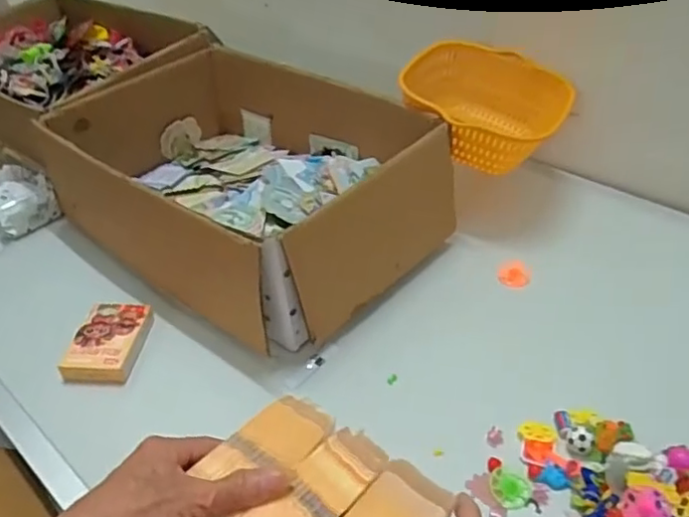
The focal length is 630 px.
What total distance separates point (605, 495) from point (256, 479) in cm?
27.5

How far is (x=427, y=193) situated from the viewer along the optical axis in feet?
2.301

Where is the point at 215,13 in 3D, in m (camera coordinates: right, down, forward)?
(-0.248, -0.470, 1.205)

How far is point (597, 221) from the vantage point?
810 millimetres

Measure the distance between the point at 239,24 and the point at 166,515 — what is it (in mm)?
1038

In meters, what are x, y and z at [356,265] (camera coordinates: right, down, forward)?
(0.012, 0.008, 0.647)

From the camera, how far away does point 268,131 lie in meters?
0.969

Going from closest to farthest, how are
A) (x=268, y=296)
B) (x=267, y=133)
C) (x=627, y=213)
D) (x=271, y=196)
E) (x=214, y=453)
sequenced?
(x=214, y=453) → (x=268, y=296) → (x=271, y=196) → (x=627, y=213) → (x=267, y=133)

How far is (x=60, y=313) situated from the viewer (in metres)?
0.809

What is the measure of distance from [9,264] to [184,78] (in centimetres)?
35.1

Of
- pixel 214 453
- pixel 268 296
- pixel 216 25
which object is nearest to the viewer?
pixel 214 453

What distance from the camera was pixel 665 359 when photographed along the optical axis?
2.284 ft

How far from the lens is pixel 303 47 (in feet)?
4.117

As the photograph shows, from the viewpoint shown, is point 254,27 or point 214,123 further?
point 254,27

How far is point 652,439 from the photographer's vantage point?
68.0cm

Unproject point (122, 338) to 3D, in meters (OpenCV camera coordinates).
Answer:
(-0.232, 0.084, 0.657)

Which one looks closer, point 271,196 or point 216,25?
point 271,196

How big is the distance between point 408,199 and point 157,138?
449 mm

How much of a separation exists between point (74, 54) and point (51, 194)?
1.077 ft

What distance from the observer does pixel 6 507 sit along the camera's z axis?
1.883ft

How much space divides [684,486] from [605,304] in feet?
0.922

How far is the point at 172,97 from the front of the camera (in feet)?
2.991

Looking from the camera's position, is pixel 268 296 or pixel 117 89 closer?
pixel 268 296
